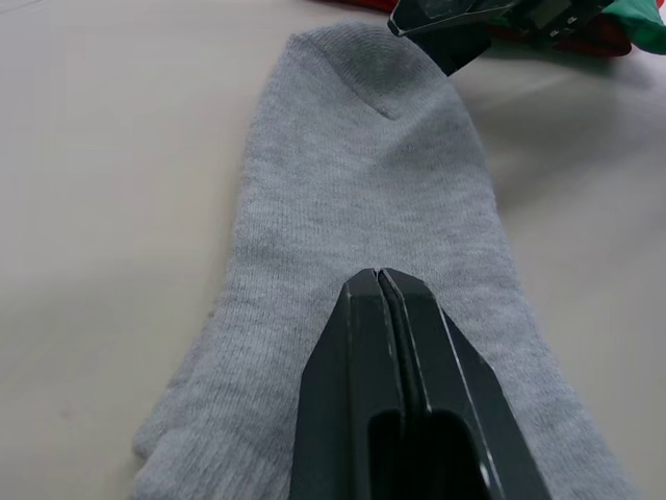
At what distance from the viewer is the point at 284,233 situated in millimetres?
106

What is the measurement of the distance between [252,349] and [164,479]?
0.085ft

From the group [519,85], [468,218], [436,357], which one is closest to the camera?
[436,357]

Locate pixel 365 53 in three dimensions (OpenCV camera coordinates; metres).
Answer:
(0.013, -0.075, 0.157)

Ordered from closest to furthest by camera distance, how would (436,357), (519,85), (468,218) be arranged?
(436,357) < (468,218) < (519,85)

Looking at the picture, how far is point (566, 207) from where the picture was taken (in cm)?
16.2

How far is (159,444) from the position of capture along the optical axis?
68mm

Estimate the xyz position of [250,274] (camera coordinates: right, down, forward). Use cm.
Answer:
(-1.9, 0.6, 9.5)

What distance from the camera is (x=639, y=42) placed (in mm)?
269

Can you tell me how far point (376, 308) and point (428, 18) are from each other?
0.134 metres

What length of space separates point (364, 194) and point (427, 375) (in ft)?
0.240

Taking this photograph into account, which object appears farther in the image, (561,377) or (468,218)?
(468,218)

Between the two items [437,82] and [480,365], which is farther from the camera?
[437,82]

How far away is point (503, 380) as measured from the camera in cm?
8.5

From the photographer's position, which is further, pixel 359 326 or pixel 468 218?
pixel 468 218

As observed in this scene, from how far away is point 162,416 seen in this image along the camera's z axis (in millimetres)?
74

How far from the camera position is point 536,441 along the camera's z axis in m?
0.077

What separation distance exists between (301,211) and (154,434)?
6.4cm

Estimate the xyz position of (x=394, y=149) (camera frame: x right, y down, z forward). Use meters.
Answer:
(0.021, -0.034, 0.139)

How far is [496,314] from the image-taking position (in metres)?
0.096

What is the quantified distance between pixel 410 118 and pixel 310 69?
41 millimetres

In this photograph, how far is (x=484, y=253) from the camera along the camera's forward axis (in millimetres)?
111

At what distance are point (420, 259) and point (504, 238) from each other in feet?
0.092
